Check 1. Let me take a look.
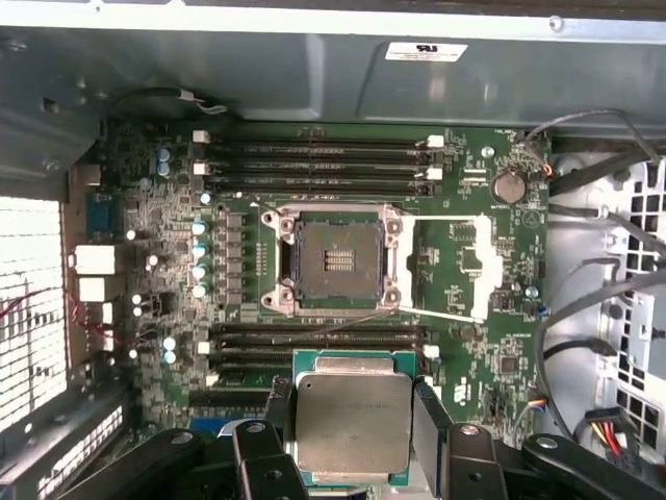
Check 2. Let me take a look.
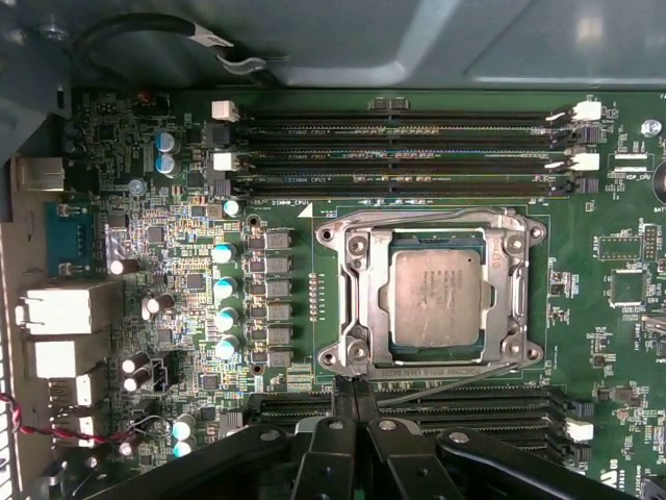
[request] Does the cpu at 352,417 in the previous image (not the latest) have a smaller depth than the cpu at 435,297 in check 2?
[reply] yes
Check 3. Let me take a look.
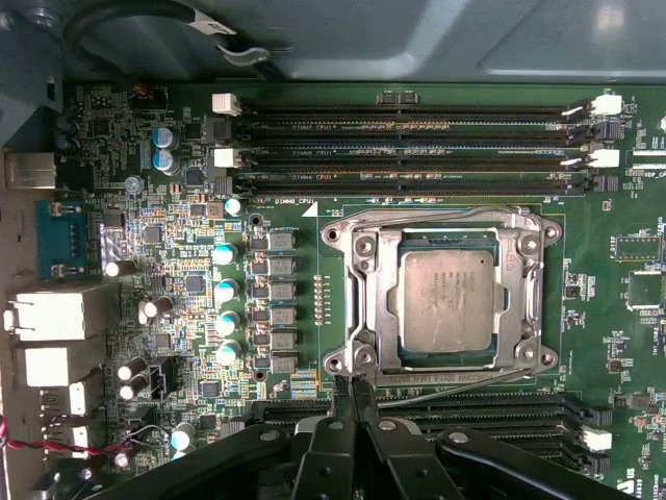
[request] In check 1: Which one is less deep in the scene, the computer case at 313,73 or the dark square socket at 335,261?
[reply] the computer case
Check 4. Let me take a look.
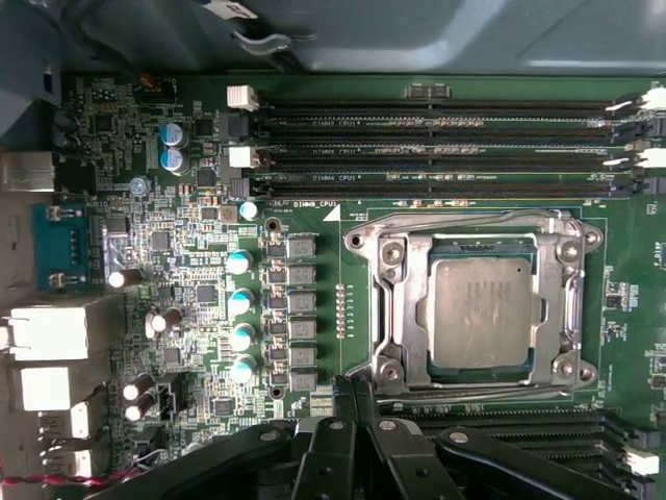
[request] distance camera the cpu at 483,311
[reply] about 0.159 metres
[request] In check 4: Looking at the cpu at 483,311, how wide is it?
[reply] about 0.040 metres
